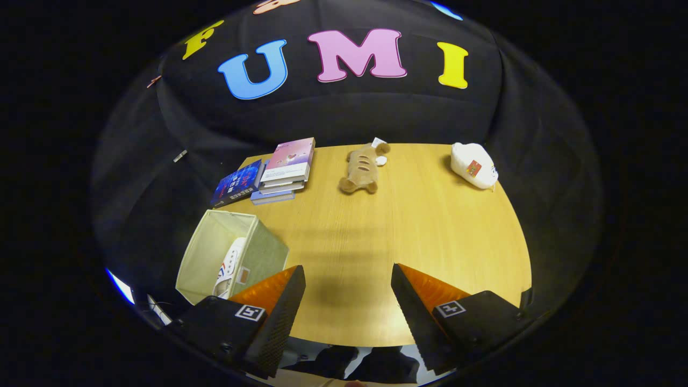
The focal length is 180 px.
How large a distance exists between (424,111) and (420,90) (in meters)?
0.119

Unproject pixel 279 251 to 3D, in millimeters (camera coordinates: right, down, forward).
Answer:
(-172, 143, 394)

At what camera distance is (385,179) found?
562mm

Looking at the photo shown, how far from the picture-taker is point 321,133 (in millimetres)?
768

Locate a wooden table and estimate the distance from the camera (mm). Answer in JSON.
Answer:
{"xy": [409, 242], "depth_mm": 397}

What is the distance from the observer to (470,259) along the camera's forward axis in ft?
1.074

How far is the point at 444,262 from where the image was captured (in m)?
0.342

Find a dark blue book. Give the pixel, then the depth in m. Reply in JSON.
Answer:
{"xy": [237, 184], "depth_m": 0.590}

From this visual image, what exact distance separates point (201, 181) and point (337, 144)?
94.4 cm

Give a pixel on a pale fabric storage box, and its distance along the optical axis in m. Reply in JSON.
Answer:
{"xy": [212, 252], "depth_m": 0.357}

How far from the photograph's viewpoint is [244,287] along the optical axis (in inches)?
9.75

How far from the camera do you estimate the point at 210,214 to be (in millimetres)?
364

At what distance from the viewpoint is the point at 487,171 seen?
0.406 m

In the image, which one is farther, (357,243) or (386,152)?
(386,152)

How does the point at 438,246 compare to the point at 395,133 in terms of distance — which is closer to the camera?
the point at 438,246

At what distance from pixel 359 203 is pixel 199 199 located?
3.469 feet

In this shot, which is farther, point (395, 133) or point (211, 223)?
point (395, 133)

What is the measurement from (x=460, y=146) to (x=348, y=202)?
429 mm

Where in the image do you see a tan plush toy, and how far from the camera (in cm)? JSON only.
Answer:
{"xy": [363, 171], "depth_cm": 51.9}

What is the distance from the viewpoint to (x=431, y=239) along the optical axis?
0.389 meters

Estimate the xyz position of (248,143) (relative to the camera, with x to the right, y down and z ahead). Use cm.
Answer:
(-57.9, -37.5, 84.9)
